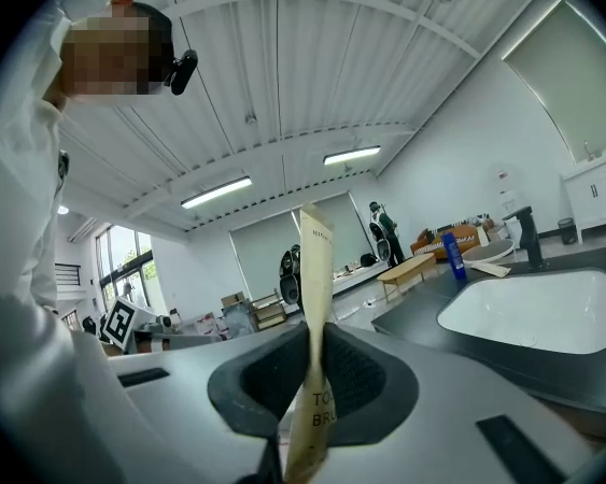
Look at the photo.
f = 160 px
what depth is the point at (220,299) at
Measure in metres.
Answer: Approximately 3.857 metres.
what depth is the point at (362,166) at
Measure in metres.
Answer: Approximately 4.065 metres.
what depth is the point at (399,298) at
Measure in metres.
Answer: Approximately 2.216 metres.
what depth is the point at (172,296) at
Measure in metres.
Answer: Approximately 3.707 metres.
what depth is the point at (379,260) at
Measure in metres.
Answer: Approximately 4.173 metres.
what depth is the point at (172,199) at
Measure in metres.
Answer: Approximately 2.424 metres.
